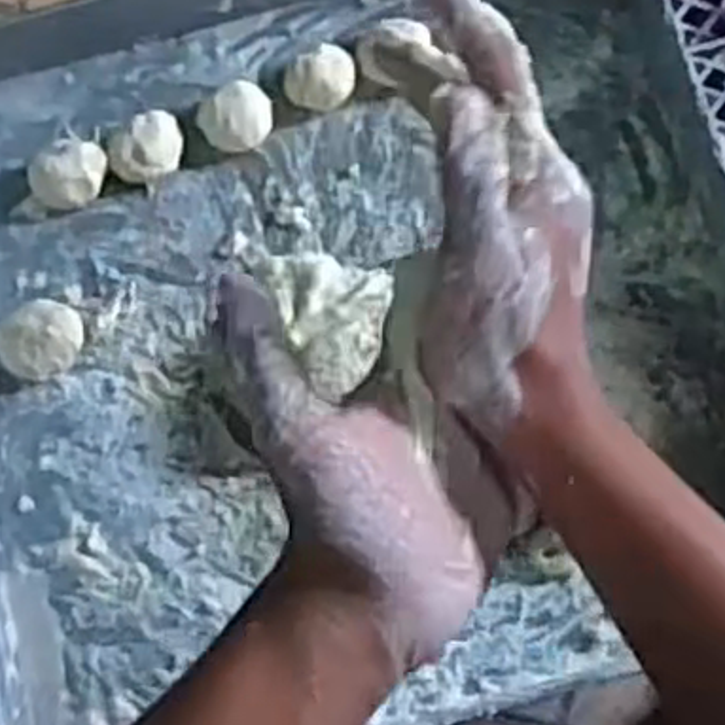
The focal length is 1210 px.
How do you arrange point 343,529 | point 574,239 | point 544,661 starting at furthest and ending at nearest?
1. point 544,661
2. point 574,239
3. point 343,529

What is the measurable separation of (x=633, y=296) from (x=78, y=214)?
1.101ft

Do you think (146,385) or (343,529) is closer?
(343,529)

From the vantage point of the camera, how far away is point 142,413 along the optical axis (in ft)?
2.303

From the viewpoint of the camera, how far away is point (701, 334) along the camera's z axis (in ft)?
2.304

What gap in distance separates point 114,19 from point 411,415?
1.430ft

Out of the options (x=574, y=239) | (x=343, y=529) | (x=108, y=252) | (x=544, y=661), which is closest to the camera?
(x=343, y=529)

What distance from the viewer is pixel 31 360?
2.264 feet

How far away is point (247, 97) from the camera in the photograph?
73.4 cm

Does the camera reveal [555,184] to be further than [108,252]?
No

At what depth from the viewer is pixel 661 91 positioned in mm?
744

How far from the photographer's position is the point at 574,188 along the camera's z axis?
0.426m

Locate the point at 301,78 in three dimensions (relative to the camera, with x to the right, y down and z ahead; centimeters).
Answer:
(-3.7, -17.1, 73.3)

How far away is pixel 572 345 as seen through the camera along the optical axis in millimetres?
430

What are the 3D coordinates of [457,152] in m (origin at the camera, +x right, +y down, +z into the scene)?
(0.030, -0.066, 0.384)

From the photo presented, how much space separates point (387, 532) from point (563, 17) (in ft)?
1.550

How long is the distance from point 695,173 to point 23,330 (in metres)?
0.407

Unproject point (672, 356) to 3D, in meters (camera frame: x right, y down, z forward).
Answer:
(0.180, -0.003, 0.703)

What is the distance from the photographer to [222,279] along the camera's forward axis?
2.364 feet

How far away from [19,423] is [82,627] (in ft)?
0.417

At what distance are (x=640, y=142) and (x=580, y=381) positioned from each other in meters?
0.353

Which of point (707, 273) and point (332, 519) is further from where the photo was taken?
point (707, 273)

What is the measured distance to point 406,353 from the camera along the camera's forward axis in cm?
43.1
